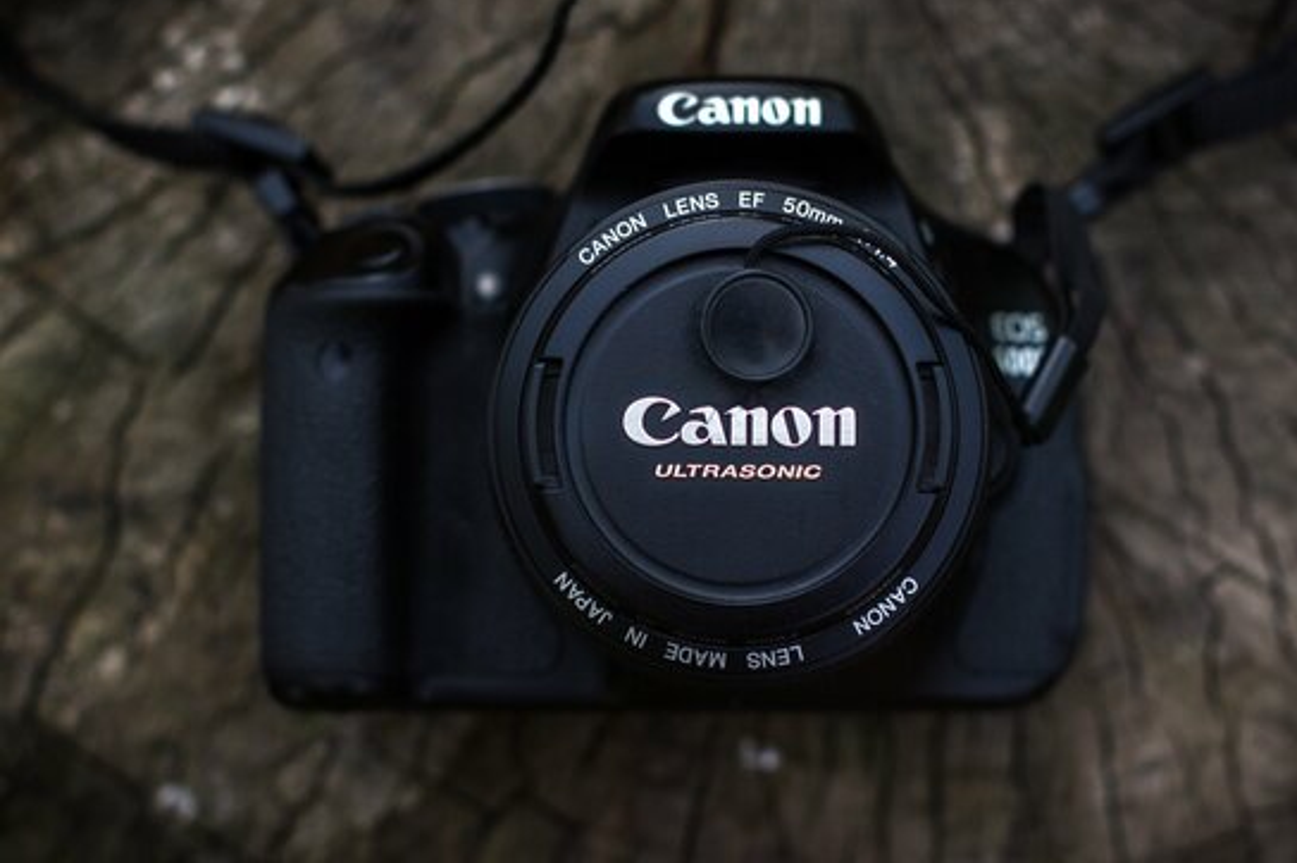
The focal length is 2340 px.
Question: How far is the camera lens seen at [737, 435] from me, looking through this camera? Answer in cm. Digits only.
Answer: 35.0

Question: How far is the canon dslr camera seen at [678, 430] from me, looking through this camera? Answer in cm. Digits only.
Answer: 35.2

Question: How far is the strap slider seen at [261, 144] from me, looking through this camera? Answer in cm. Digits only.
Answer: 40.6

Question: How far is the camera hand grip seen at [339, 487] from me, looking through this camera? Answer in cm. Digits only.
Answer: 37.3

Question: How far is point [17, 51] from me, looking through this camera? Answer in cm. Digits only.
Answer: 44.0

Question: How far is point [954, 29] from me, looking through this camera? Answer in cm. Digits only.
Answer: 44.0

